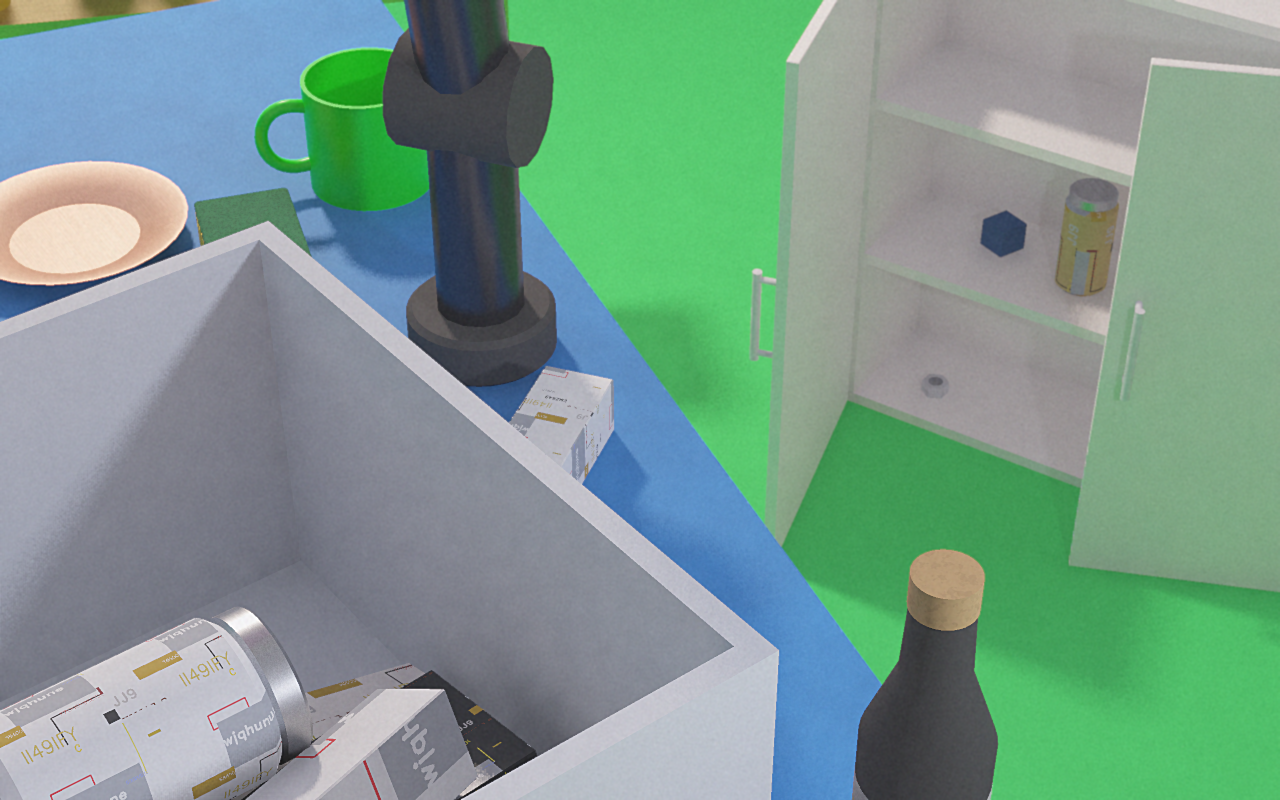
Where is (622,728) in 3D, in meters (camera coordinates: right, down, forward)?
(-0.007, 0.124, 0.792)

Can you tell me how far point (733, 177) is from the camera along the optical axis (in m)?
3.343

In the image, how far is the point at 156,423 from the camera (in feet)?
3.541

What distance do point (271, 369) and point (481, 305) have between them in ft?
0.746

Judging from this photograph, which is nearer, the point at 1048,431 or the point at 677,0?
the point at 1048,431

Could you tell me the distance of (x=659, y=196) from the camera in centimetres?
329.7

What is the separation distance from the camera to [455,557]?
3.332ft

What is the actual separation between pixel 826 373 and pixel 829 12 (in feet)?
1.853

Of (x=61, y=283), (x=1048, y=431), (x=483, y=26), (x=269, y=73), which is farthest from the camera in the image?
(x=1048, y=431)

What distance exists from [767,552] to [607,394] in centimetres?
14.4

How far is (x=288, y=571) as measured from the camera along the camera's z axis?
3.893 ft

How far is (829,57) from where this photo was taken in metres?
2.316

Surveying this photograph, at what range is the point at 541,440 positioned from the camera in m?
1.224

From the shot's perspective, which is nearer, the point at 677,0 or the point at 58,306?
the point at 58,306

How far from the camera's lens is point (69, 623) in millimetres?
1108

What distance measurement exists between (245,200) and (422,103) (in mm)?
265

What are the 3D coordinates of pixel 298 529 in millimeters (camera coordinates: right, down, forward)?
(-192, 73, 1178)
